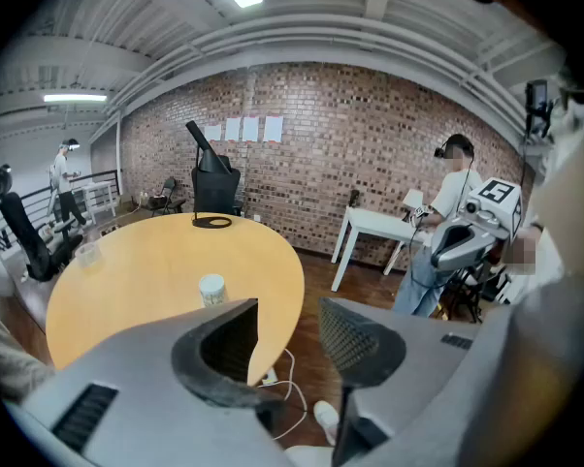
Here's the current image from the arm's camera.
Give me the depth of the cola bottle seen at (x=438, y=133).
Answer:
I don't see a cola bottle.
Work out whether the surface at (x=181, y=134) or the surface at (x=167, y=230) is the more distant one.
Answer:
The farther one is the surface at (x=181, y=134).
Where along the depth axis is the small cup seen at (x=212, y=289), counting from the camera?
Answer:
Approximately 26.7 centimeters.
